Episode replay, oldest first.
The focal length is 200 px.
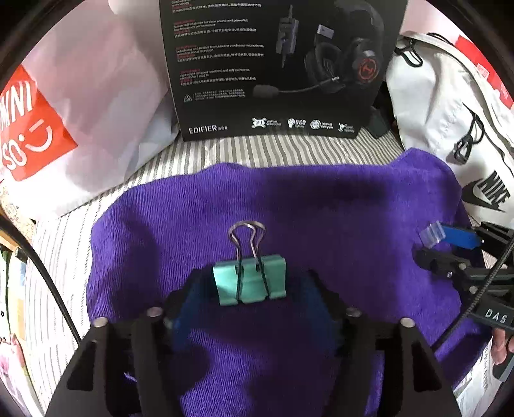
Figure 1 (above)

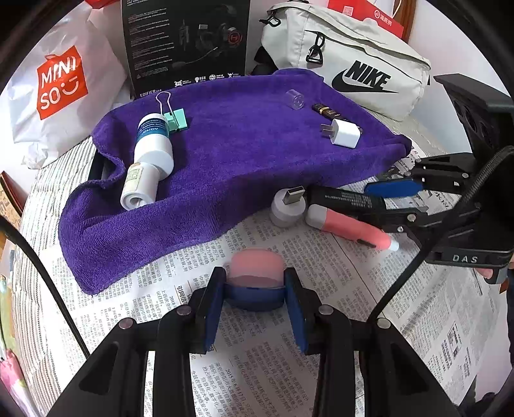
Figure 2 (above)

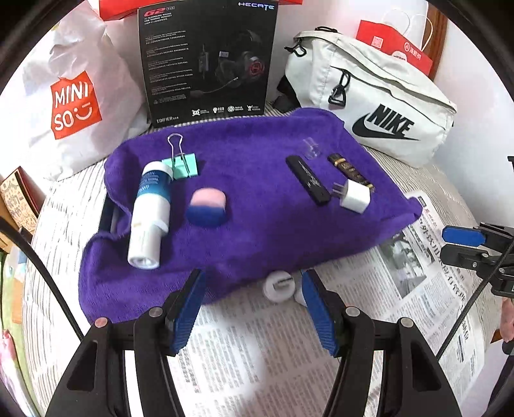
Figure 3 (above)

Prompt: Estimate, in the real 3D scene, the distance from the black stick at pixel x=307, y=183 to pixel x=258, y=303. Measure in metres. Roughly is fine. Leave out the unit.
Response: 0.14

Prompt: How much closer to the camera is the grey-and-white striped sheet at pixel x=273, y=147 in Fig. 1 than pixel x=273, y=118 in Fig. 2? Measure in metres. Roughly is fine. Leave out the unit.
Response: 0.03

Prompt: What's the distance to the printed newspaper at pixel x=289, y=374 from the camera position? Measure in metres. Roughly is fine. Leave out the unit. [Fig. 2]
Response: 0.09

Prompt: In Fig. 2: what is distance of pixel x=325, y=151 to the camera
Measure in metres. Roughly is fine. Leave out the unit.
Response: 0.20

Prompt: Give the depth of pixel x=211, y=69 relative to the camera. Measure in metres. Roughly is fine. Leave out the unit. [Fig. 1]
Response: 0.12

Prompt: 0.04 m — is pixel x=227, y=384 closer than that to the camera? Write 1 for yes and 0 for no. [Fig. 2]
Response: 0

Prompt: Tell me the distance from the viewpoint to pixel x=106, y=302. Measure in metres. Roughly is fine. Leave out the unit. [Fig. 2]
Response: 0.11

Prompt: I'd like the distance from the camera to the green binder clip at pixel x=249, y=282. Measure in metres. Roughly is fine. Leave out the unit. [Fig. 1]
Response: 0.11

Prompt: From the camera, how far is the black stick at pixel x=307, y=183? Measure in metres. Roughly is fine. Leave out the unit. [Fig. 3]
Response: 0.21

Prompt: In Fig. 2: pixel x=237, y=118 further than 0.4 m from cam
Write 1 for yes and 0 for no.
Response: 0

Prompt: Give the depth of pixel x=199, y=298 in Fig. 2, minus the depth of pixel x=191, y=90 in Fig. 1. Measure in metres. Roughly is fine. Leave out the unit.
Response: -0.05

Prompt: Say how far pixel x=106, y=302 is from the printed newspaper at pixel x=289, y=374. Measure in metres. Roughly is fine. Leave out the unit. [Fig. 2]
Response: 0.13

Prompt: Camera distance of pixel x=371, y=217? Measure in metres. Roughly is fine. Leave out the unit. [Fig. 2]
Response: 0.14

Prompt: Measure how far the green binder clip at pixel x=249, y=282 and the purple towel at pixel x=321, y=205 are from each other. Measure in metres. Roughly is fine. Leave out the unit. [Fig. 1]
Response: 0.08

